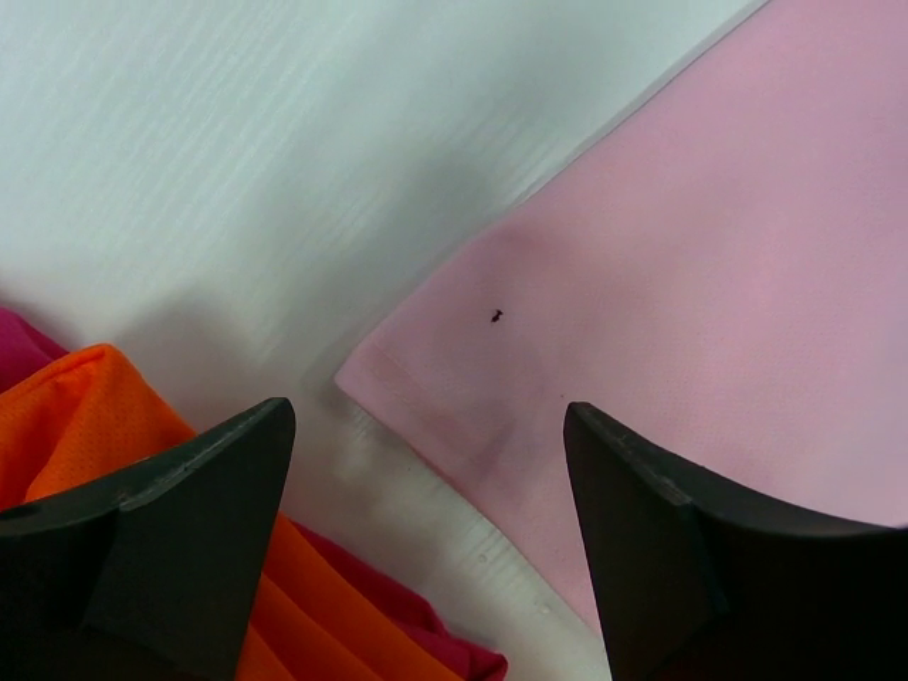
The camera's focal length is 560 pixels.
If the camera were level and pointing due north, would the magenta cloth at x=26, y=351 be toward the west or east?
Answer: west
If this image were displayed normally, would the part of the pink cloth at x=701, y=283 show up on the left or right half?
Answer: right
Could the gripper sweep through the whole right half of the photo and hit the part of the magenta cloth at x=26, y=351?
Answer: no
